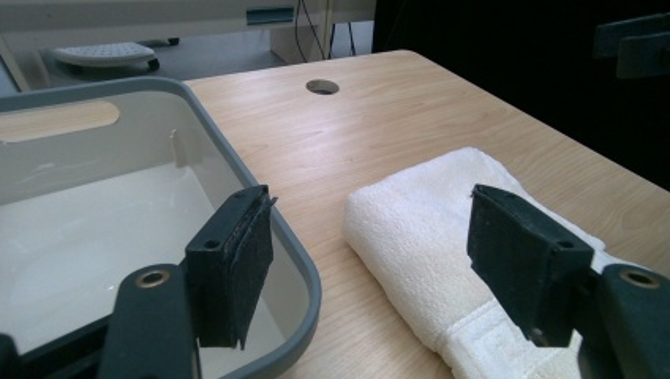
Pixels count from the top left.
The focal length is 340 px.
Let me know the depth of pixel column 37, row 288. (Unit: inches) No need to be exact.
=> 9 inches, roughly.
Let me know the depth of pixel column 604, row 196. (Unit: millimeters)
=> Somewhere near 380 millimeters.
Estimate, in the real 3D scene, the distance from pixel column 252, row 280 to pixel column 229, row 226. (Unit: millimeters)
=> I get 15 millimeters.
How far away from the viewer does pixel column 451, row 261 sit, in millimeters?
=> The depth is 223 millimeters.
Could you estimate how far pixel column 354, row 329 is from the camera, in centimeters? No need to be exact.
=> 24 centimeters, roughly.
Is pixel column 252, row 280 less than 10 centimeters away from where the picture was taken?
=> Yes
